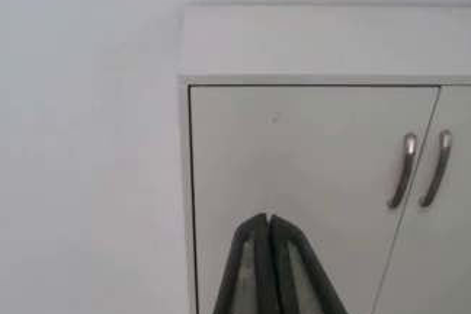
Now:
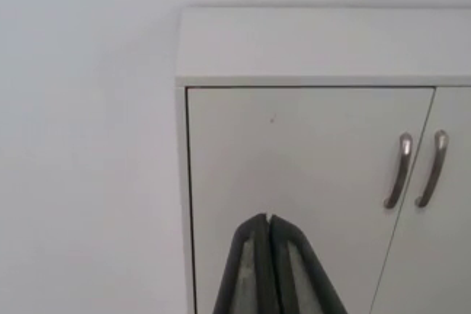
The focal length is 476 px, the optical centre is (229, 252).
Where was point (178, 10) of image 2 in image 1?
[180, 8]
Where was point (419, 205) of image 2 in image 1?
[423, 205]
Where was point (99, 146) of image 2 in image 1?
[101, 144]
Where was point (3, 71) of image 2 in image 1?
[5, 69]
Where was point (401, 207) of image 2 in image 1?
[405, 207]
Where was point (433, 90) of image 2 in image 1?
[438, 89]
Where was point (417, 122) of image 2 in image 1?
[422, 121]
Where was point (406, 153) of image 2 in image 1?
[410, 152]
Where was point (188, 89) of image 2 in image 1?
[191, 87]
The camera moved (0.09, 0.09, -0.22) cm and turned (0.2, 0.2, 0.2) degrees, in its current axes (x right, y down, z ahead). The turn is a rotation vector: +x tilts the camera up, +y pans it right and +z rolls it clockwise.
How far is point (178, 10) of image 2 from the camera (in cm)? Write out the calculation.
Same point in image 1: (180, 8)
Lens distortion: small
Without the rotation = (180, 8) rotated by (-0.2, -0.2, -0.2) degrees = (178, 10)
Parallax in x = 178 - 178 = 0 px, too small to triangulate
Depth by eye: about 60.6 cm
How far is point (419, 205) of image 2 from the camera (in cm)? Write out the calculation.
Same point in image 1: (423, 205)
Lens distortion: small
Without the rotation = (423, 205) rotated by (-0.2, -0.2, -0.2) degrees = (421, 206)
Parallax in x = 421 - 419 = 2 px, too small to triangulate
Depth by eye: about 50.0 cm
